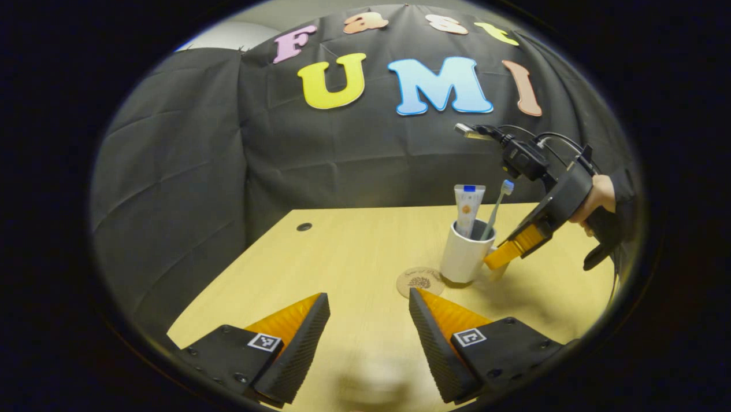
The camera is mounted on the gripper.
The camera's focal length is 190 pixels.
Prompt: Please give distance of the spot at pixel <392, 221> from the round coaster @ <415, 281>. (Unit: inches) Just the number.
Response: 12.2

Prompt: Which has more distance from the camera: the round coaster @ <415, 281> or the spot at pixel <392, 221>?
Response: spot at pixel <392, 221>

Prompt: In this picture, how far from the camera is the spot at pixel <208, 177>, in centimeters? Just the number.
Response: 68.5

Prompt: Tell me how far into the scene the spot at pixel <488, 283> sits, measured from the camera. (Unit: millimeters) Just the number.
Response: 307

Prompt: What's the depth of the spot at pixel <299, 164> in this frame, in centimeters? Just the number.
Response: 82.9

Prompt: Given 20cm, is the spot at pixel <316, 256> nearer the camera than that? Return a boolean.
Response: False

